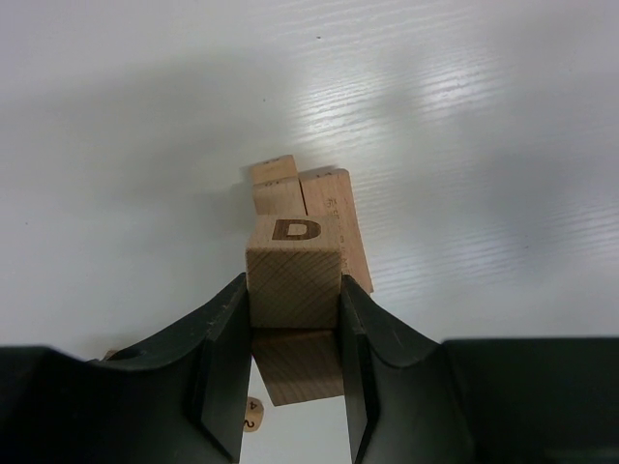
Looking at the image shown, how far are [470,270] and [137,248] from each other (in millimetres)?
204

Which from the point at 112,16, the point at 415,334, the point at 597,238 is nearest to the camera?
the point at 415,334

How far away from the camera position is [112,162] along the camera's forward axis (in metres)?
0.20

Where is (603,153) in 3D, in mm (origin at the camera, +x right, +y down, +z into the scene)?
(175, -48, 226)

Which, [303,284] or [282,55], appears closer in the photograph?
[303,284]

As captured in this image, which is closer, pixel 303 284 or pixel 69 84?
pixel 303 284

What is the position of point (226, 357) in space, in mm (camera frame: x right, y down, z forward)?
(-21, 30, 91)

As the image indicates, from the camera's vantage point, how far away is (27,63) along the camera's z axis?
18.6cm

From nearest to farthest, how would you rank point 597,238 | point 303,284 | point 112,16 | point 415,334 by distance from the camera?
1. point 415,334
2. point 303,284
3. point 112,16
4. point 597,238

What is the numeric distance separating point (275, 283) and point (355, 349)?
45 mm

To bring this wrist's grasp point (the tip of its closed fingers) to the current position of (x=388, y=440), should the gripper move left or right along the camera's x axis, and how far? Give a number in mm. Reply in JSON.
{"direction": "right", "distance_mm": 19}

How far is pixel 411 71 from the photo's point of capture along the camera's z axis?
0.668ft

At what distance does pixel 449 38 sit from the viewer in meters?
0.20

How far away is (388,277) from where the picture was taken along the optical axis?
0.781 ft

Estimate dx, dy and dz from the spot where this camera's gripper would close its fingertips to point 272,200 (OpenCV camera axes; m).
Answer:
(-0.014, -0.034, 0.041)

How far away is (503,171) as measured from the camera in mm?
224

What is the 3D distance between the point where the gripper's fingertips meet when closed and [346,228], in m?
0.06

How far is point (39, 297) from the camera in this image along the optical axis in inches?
8.74

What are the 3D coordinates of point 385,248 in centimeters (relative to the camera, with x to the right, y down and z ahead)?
(4.4, 1.0, 23.2)

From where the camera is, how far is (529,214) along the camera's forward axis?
23.4 cm

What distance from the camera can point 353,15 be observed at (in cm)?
19.3

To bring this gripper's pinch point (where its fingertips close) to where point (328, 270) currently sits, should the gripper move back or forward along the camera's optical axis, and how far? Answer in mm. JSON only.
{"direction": "back", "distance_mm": 31}

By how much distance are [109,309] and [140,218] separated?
62 mm

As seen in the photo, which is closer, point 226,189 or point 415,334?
point 415,334

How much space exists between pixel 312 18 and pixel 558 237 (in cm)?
19.9

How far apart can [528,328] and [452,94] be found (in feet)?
0.55

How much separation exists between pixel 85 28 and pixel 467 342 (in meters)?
0.23
